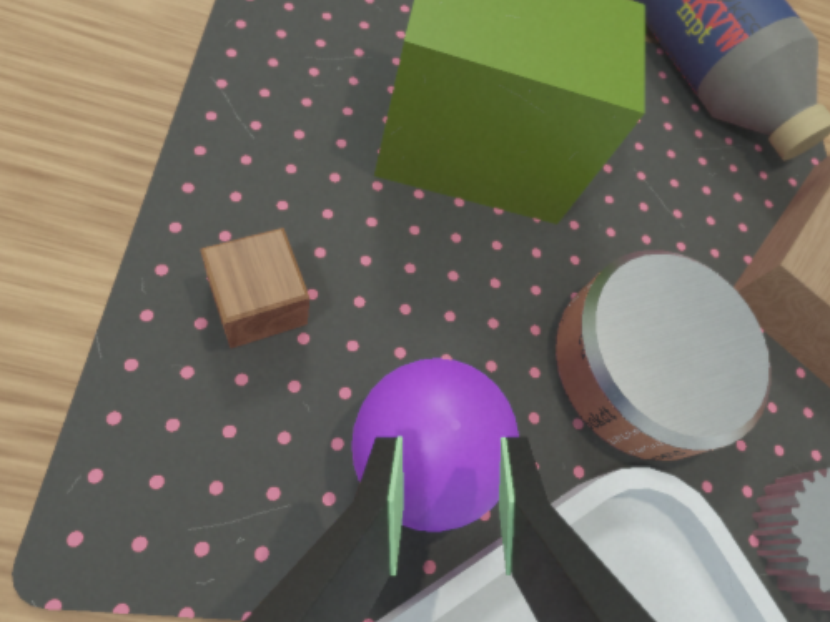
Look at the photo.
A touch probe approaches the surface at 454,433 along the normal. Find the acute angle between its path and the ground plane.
83°.
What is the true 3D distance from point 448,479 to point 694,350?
12cm.
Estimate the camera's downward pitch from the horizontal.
66°.
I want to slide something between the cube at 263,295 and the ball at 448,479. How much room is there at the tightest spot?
4cm.
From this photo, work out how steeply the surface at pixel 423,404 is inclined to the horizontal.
24°.
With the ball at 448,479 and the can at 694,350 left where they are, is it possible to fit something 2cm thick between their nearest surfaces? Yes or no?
Yes.
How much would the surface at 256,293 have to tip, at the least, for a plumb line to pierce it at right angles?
0°.
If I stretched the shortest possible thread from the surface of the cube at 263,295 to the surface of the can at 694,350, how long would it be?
10cm.
